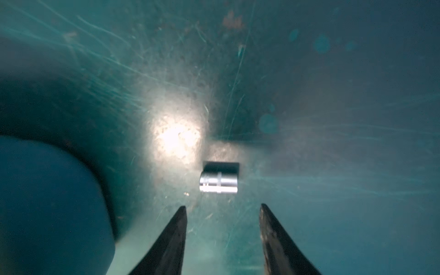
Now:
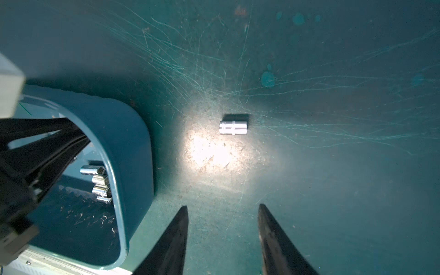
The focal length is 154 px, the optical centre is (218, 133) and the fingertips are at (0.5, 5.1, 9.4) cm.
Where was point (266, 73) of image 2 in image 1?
[267, 116]
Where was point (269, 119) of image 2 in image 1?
[266, 170]
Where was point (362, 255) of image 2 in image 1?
out of view
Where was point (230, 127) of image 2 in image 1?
[214, 183]
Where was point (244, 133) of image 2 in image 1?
[233, 191]
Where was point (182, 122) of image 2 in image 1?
[147, 169]
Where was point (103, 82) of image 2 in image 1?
[13, 114]
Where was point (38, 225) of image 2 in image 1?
out of view
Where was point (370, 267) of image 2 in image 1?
out of view
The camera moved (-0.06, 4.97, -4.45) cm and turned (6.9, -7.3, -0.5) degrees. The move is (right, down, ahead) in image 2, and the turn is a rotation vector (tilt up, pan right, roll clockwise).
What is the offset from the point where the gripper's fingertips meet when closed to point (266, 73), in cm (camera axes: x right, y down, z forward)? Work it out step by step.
Same point in image 1: (267, 116)
Lens distortion: small
Corrected for the turn = (267, 116) rotated by (-6.9, 7.3, 0.5) degrees = (289, 135)
Shift in y = 135 - 73 = 62 px
Pixels from centre = 135 - 133 = 2 px
Depth = (focal length * move down - pixels from centre * move ahead) / shift = (154 * 4.97 - 2 * (-4.45)) / 62 = (765.38 - (-8.9)) / 62 = 774.28 / 62 = 12.5 cm
Right of the camera ~ 3.9 cm
Down from the camera ~ -4.5 cm
From the fingertips = (right, down, depth) - fingertips = (3.9, -4.5, 12.5) - (0.5, 5.1, 9.4) = (3.4, -9.6, 3.1) cm
If I closed now, would that point be between the fingertips? no
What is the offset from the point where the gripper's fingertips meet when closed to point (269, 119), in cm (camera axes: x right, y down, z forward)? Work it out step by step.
Same point in image 1: (266, 170)
Lens distortion: small
Corrected for the turn = (266, 170) rotated by (-6.9, 7.3, 0.5) degrees = (291, 193)
Shift in y = 193 - 119 = 74 px
Pixels from centre = 193 - 133 = 60 px
Depth = (focal length * move down - pixels from centre * move ahead) / shift = (154 * 4.97 - 60 * (-4.45)) / 74 = (765.38 - (-267)) / 74 = 1032.38 / 74 = 14.0 cm
Right of the camera = (x - centre x) * depth / focal length = (269 - 218) * 14.0 / 154 = 4.6 cm
Down from the camera = (y - centre y) * depth / focal length = (119 - 133) * 14.0 / 154 = -1.3 cm
From the fingertips = (right, down, depth) - fingertips = (4.6, -1.3, 14.0) - (0.5, 5.1, 9.4) = (4.1, -6.4, 4.6) cm
If I closed now, would that point be between the fingertips? no
